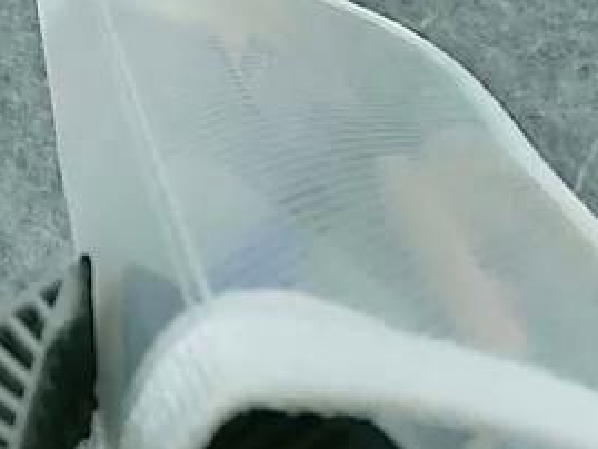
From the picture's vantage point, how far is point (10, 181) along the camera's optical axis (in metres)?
0.29

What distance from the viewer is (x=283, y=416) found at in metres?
0.10

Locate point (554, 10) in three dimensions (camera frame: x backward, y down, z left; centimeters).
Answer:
(-35.7, -7.5, -8.9)

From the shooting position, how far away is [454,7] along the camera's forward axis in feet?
1.14

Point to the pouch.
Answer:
(319, 154)

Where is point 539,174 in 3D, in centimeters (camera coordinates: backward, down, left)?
(-33.7, -1.7, -7.8)

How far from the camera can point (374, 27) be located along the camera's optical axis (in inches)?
13.16

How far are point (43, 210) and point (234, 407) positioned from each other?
0.20m

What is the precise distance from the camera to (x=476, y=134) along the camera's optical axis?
1.074ft

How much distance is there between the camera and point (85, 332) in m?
0.12

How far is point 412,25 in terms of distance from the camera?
340 mm

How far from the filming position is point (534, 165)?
338mm

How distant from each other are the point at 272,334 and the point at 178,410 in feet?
0.04
